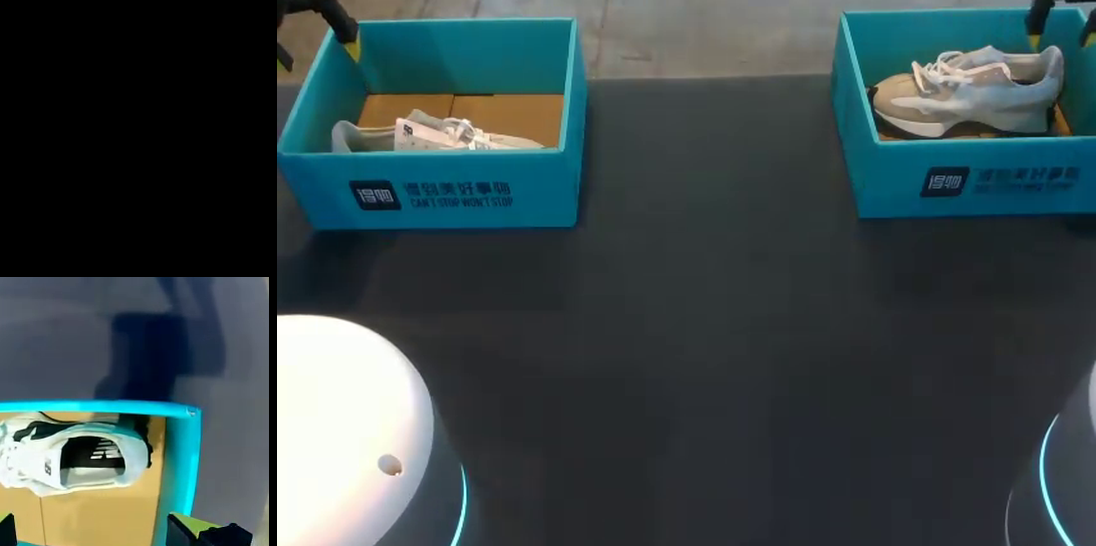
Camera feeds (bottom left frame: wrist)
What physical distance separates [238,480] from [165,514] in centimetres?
16.6

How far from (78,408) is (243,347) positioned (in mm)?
309

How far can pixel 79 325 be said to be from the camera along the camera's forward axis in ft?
1.052

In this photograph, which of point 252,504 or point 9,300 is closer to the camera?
point 9,300

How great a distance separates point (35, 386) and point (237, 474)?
0.386 m

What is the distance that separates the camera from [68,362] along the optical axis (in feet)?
1.061

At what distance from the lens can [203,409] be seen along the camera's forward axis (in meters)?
0.336

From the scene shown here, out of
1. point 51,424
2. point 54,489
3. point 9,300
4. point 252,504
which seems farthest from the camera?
point 252,504

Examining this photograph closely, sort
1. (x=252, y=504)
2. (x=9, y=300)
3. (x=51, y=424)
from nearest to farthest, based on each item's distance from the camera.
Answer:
(x=51, y=424)
(x=9, y=300)
(x=252, y=504)

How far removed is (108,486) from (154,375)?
182 millimetres

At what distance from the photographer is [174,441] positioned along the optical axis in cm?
27.3

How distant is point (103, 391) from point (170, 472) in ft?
0.516

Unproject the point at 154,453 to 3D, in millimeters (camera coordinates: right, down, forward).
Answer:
(32, 65, 330)

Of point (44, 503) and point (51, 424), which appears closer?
point (51, 424)

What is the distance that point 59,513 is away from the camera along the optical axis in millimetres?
330

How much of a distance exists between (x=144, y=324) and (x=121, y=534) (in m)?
0.362

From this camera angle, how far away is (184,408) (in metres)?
0.192

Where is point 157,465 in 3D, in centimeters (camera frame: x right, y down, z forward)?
(3.9, 8.4, 33.2)

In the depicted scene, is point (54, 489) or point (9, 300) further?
point (9, 300)

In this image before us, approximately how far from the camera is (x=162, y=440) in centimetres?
32.9

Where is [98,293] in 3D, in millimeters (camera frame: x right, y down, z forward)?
(-52, -202, 318)

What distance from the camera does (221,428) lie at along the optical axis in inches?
13.35

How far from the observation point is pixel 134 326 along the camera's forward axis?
325 mm
